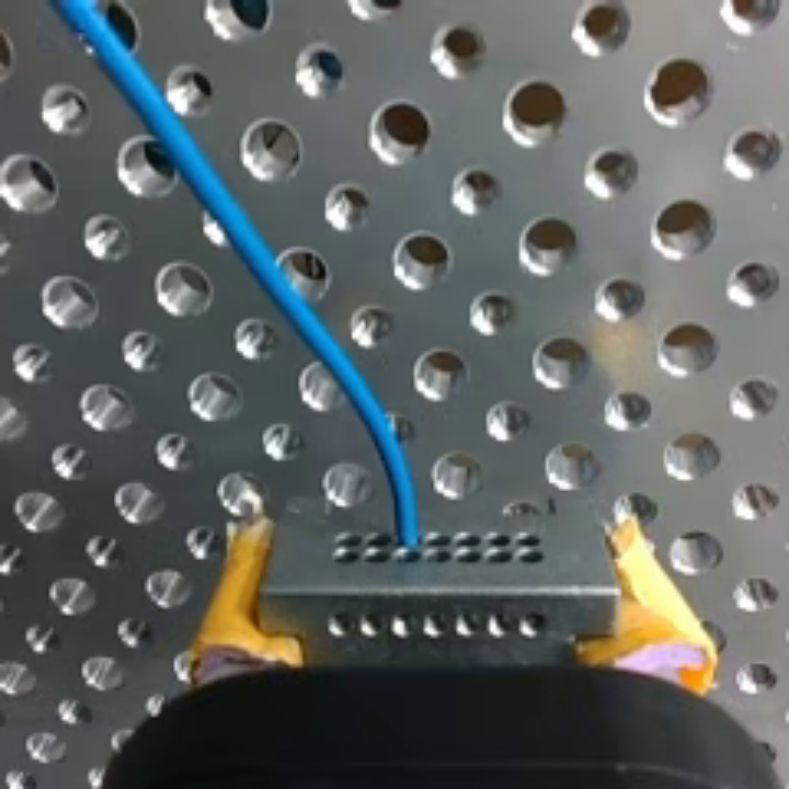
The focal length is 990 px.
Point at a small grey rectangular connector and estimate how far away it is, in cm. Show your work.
Location: (488, 599)
Edge pixels: (264, 588), (616, 593)
Size in pixels = sqrt((616 - 264)^2 + (593 - 588)^2) = 352 px
Real size ≈ 4.0 cm
Depth = focal length * real size / size in pixels = 990 * 4.0 / 352 = 11.2 cm
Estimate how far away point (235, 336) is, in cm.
16.6
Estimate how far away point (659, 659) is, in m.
0.113
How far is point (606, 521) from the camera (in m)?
0.176
